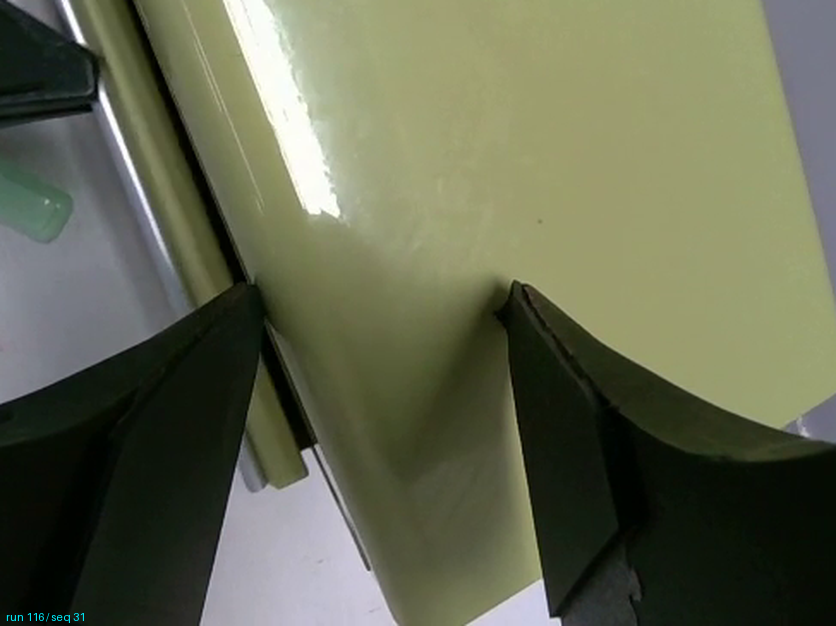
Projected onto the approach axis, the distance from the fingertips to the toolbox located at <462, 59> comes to 3.8 centimetres.
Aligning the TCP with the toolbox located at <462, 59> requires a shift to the right.
